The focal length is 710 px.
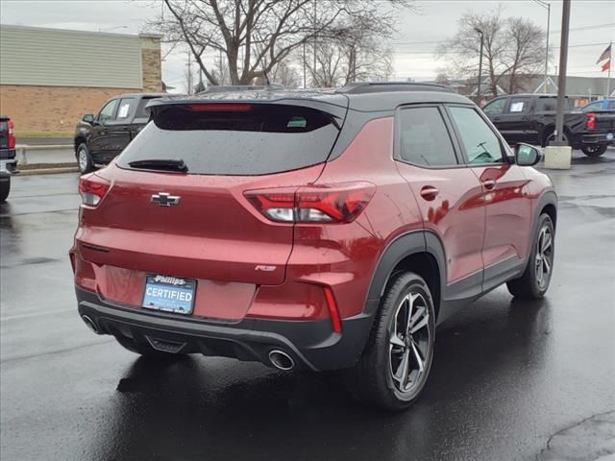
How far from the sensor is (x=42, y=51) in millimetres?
40562

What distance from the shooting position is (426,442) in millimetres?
3598

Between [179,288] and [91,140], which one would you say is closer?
[179,288]

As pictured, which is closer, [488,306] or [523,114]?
[488,306]

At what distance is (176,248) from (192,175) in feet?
1.27

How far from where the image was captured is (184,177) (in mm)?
3652

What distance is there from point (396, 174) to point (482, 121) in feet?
5.83

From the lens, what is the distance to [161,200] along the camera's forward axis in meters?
3.63

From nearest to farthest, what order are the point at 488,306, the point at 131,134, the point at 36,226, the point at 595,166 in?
the point at 488,306 → the point at 36,226 → the point at 131,134 → the point at 595,166

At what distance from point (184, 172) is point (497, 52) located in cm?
7605

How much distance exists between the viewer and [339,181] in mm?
3482

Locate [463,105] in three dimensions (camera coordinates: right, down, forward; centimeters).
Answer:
(112, -90, 507)

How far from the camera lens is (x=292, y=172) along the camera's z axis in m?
3.48

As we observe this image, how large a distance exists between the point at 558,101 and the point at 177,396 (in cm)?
1736

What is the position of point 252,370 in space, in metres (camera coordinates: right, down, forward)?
(-0.36, 0.91, 4.60)

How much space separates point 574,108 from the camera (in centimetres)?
2375

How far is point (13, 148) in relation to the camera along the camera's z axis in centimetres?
1232

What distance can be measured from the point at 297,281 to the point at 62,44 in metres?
41.7

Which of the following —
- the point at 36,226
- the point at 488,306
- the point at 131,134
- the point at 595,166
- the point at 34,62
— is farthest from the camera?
the point at 34,62

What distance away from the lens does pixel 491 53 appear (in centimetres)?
7419

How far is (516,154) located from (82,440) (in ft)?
12.5

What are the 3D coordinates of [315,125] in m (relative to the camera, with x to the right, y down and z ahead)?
(0.04, -0.55, 3.67)

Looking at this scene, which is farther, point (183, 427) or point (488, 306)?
point (488, 306)
